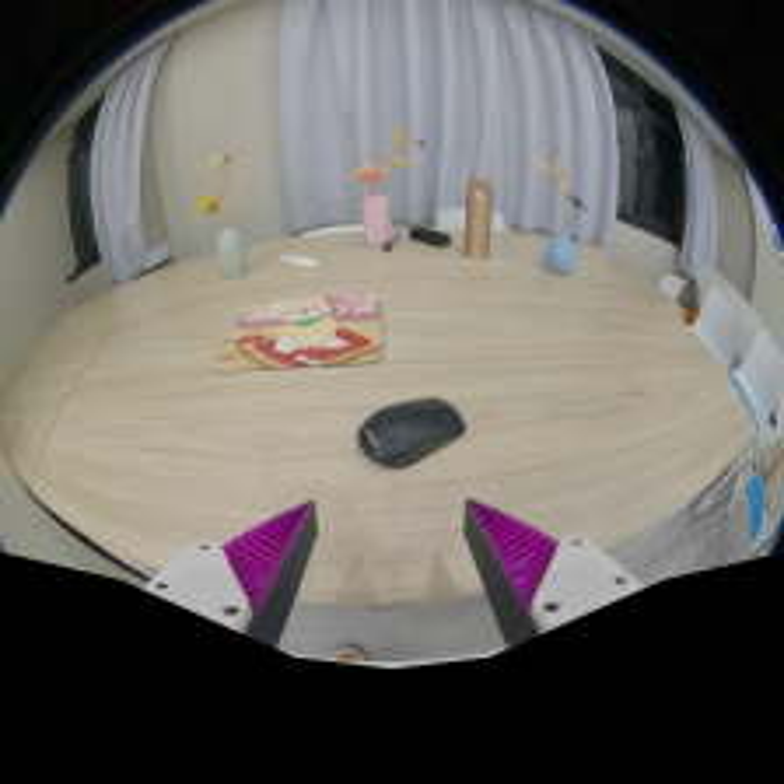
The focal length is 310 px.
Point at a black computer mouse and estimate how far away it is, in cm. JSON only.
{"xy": [404, 435], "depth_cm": 28.3}
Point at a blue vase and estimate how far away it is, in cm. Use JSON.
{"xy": [558, 257], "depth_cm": 62.0}
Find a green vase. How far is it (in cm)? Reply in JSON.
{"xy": [229, 243], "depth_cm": 58.6}
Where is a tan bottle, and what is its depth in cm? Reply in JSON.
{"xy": [481, 190], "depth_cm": 57.7}
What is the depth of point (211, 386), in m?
0.372
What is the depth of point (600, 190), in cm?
108.5
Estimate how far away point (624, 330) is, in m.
0.485
